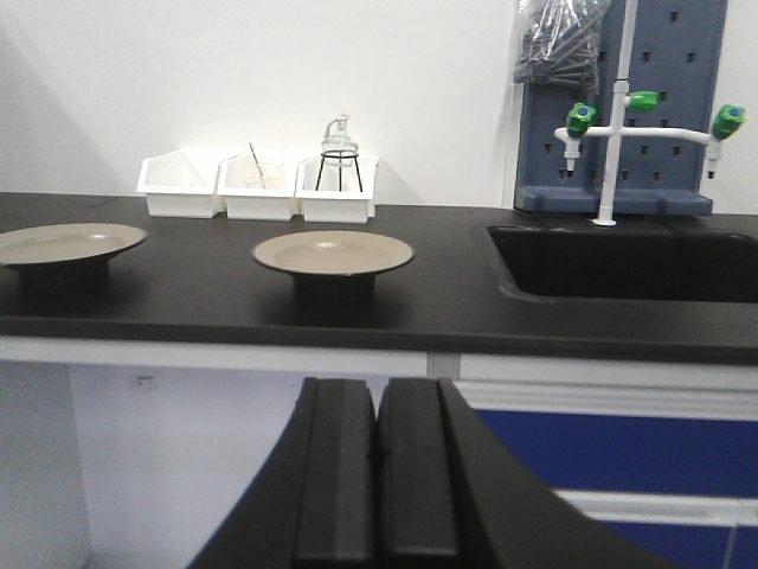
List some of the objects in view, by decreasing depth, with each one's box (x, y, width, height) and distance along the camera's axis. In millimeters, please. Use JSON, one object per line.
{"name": "white plastic bin", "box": [137, 149, 96, 69], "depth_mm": 1335}
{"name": "blue pegboard", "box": [514, 0, 213, 215], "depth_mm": 1247}
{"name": "clear plastic bag", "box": [514, 0, 97, 92], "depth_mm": 1197}
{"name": "black sink", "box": [489, 226, 269, 77], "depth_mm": 1182}
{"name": "white plastic bin", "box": [218, 148, 80, 72], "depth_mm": 1179}
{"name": "white plastic bin", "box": [296, 155, 83, 68], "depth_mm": 1173}
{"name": "white tap with green knobs", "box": [554, 0, 191, 226], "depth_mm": 966}
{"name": "beige round plate", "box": [251, 231, 162, 45], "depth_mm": 864}
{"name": "beige round plate", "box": [0, 223, 147, 45], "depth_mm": 857}
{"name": "black round stand", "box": [14, 258, 95, 37], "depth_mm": 816}
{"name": "black round stand", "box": [293, 274, 82, 29], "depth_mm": 767}

